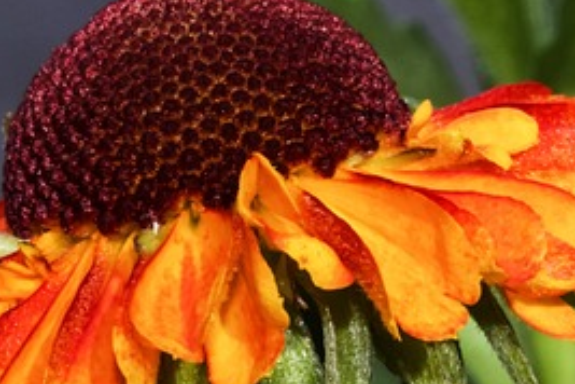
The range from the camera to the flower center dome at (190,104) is 13.5cm.
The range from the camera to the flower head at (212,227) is 13.1cm.
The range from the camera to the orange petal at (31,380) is 12.7cm.
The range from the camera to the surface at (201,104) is 13.5cm.
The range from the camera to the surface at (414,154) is 13.6cm.
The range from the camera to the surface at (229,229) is 13.0cm.
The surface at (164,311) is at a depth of 12.4cm.
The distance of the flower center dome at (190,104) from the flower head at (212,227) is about 0.8cm.
